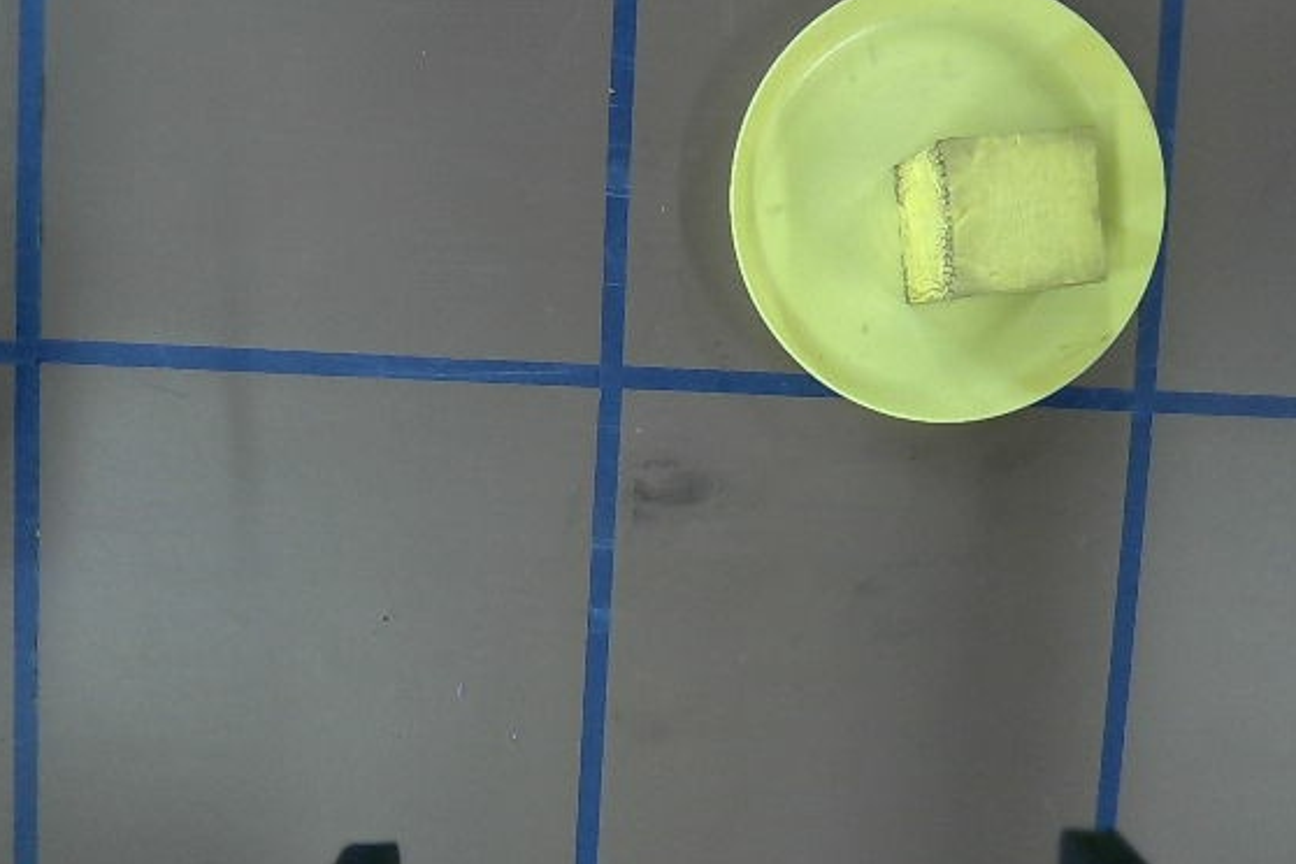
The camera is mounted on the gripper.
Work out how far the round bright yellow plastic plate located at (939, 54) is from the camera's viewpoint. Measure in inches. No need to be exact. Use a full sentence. The estimated depth of the round bright yellow plastic plate located at (939, 54) from the camera is 18 in.
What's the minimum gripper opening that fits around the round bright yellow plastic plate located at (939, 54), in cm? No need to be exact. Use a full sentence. For the round bright yellow plastic plate located at (939, 54), the width is 18 cm.
